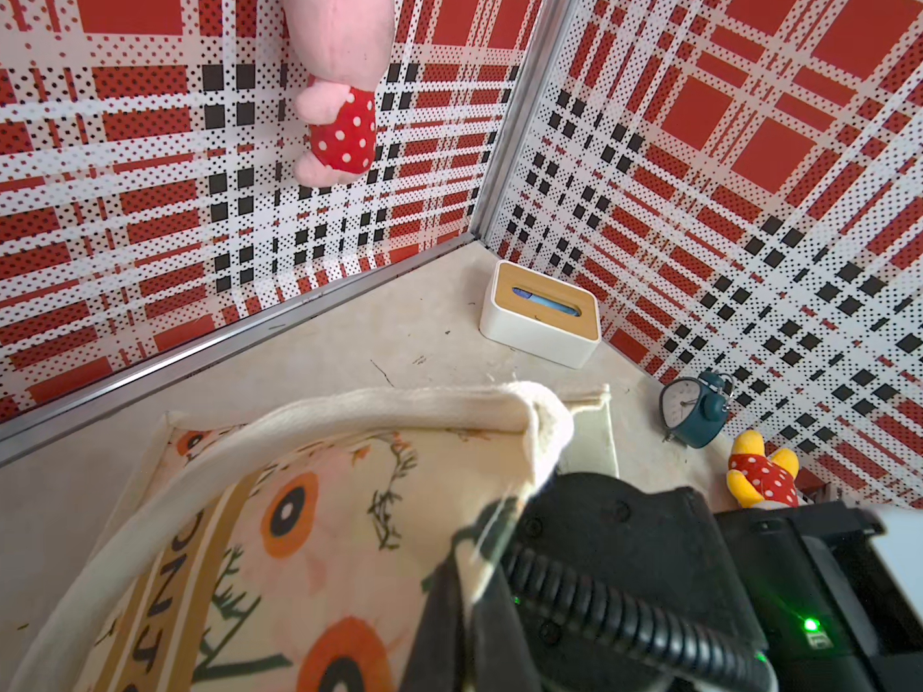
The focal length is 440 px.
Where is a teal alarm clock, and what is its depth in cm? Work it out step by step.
Location: (694, 398)
Endpoints: (690, 446), (698, 377)
Size in pixels = sqrt((698 - 690)^2 + (446 - 377)^2) = 69 px
Real size ≈ 9.5 cm
Depth = focal length * real size / size in pixels = 440 * 9.5 / 69 = 60.6 cm
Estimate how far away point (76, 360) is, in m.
0.46
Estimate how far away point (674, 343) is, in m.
0.78
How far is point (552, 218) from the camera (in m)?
0.82
